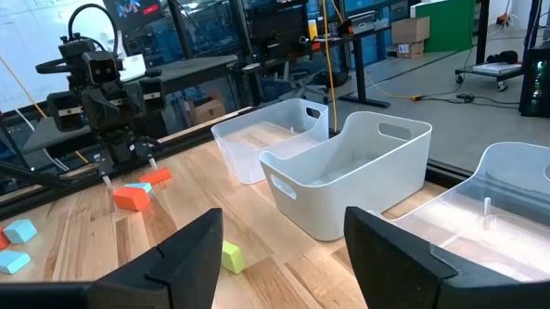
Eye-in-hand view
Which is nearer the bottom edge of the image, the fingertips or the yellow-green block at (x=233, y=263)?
the yellow-green block at (x=233, y=263)
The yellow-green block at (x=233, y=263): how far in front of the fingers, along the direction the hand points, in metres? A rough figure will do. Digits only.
0.18
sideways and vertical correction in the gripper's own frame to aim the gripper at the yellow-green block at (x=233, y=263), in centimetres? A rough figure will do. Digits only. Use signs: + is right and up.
(-4, -16)
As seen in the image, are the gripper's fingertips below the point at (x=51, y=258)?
no
